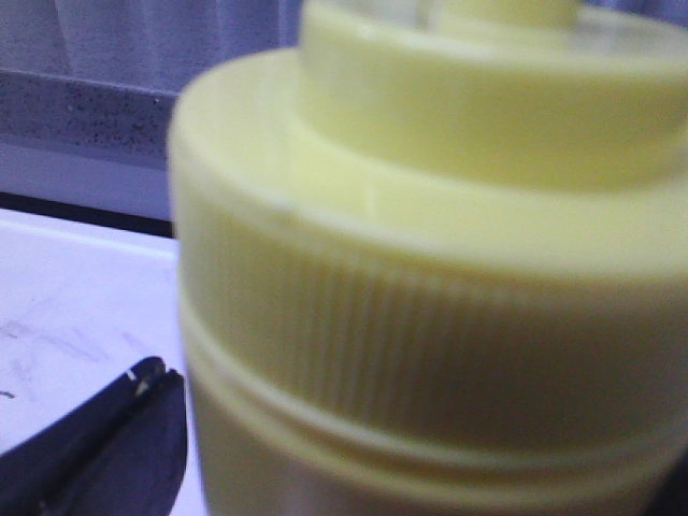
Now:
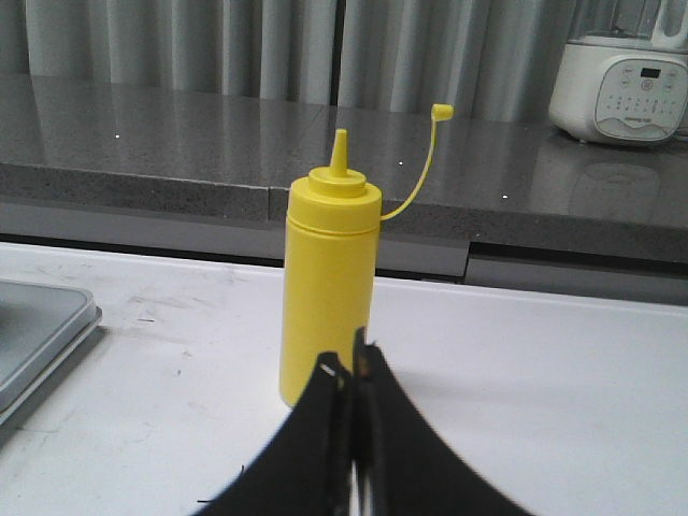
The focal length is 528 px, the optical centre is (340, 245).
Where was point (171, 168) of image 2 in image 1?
[119, 62]
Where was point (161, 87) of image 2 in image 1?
out of view
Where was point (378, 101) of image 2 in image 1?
out of view
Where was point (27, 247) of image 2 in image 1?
out of view
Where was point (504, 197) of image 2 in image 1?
out of view
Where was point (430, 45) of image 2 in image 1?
out of view
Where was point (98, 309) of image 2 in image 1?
out of view
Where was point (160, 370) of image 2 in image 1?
out of view
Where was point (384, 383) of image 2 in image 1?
on the gripper
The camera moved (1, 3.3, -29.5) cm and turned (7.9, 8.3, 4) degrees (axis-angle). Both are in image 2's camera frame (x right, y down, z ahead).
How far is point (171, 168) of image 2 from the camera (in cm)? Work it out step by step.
Same point in image 1: (119, 62)
Lens distortion: small
Without the rotation = (119, 62) rotated by (-7.9, -8.3, -4) degrees = (22, 149)
Parallax in x = 22 - 171 = -149 px
Pixels from centre = 22 - 340 = -318 px
Depth = (focal length * move right - pixels from centre * move ahead) / parallax = (528 * 1 - (-318) * (-29.5)) / (-149) = (528 - 9381) / (-149) = -8853 / (-149) = 59.4 cm
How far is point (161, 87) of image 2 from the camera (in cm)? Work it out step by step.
Same point in image 1: out of view, so can't triangulate
Estimated depth ≈ 116.4 cm
